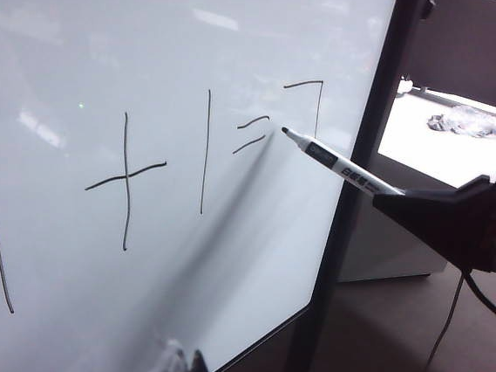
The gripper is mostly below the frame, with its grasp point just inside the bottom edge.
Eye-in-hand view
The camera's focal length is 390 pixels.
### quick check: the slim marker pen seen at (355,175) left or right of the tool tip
right

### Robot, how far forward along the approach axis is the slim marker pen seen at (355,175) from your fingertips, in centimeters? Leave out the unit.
24.2

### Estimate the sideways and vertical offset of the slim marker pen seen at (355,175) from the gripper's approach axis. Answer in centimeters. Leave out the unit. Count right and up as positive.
(11.7, -5.9)

